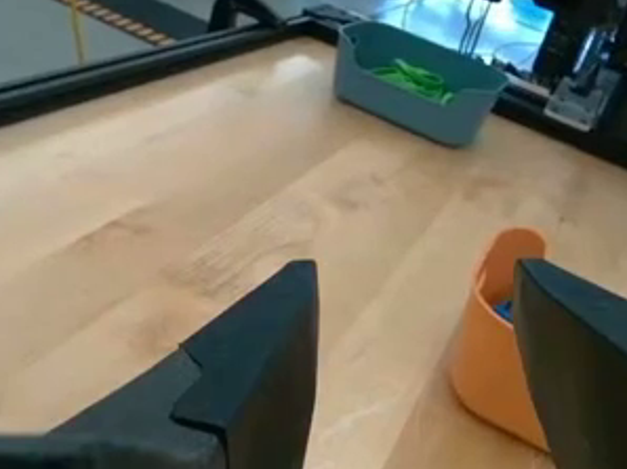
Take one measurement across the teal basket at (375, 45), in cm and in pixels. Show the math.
True size ≈ 14.2 cm
Edges: (339, 52), (486, 113)
Apparent size = sqrt((486 - 339)^2 + (113 - 52)^2) = 159 px
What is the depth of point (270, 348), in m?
0.074
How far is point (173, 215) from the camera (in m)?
0.394
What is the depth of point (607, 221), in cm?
56.2
